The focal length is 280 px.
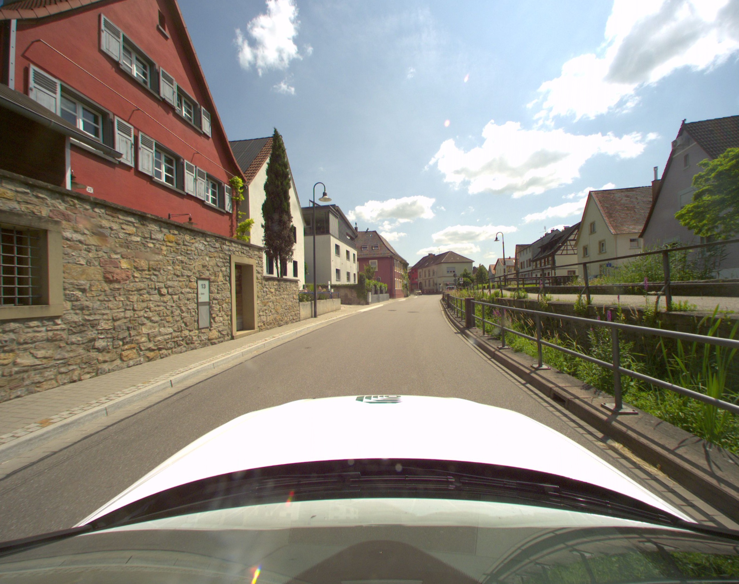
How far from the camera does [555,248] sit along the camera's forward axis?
48579mm

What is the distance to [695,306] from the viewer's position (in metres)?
4.48

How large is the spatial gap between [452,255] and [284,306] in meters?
74.2

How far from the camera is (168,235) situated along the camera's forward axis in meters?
6.01

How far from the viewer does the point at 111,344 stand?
15.8 ft

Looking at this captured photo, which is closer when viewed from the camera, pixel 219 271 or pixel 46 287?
pixel 46 287

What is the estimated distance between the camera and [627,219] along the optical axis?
101ft

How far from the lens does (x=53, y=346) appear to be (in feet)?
13.1

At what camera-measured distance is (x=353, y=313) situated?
59.2 feet

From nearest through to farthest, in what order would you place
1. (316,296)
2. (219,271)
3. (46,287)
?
1. (46,287)
2. (219,271)
3. (316,296)

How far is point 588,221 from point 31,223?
152 feet

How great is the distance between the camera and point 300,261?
811 inches

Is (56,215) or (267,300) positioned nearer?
(56,215)

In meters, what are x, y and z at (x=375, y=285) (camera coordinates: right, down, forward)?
(0.10, -0.56, 33.09)

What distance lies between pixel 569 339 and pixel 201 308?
926 centimetres

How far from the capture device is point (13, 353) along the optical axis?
3.62 metres

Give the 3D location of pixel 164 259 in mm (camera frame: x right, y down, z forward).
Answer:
(-4472, -653, 5888)

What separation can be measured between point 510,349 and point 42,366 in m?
8.16

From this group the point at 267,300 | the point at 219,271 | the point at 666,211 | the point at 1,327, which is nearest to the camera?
the point at 1,327

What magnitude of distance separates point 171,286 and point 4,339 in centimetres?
262

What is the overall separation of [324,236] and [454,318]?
20469 mm

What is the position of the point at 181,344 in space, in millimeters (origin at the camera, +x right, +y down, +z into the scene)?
(-4373, 1205, 6271)
